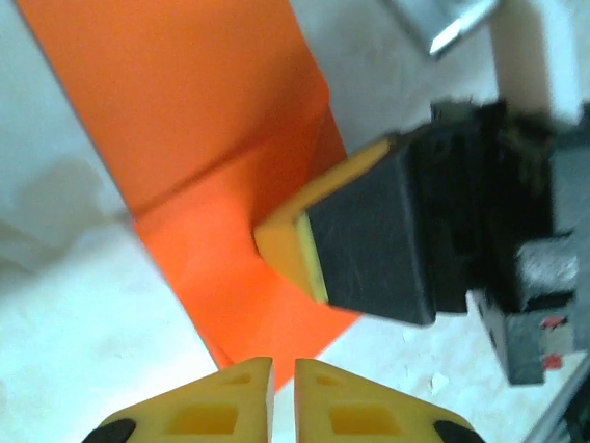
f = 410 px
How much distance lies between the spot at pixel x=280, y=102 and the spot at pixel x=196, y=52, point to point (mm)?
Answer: 39
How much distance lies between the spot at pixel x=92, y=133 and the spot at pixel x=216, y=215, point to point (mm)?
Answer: 52
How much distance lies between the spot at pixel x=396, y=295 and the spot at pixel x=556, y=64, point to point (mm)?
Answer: 77
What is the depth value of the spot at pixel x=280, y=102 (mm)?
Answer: 171
